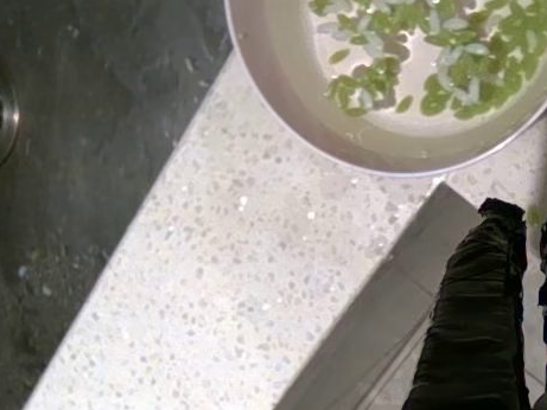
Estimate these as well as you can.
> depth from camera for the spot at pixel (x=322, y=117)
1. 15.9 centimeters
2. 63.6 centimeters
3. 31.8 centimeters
3
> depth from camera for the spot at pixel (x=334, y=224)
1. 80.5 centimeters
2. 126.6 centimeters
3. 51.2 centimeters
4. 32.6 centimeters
4
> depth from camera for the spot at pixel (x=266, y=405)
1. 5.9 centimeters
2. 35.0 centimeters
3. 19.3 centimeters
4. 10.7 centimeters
2
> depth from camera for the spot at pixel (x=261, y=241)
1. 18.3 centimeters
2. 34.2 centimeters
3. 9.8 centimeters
2
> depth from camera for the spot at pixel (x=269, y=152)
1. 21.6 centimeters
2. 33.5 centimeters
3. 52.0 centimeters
2
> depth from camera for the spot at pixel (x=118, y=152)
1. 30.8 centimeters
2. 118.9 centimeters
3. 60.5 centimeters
3
